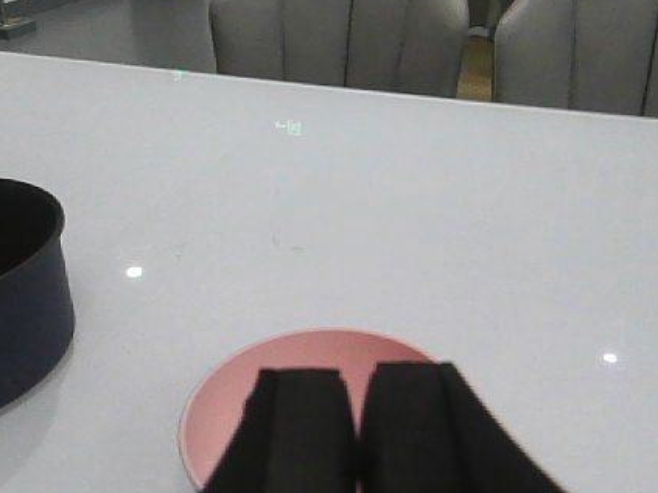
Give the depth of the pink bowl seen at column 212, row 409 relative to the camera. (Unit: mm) 381
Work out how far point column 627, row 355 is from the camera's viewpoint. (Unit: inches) 18.9
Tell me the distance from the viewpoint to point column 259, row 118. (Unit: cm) 86.3
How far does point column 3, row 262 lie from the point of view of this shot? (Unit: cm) 54.9
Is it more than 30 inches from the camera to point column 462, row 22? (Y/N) Y
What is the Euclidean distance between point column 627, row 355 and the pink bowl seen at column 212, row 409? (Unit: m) 0.263
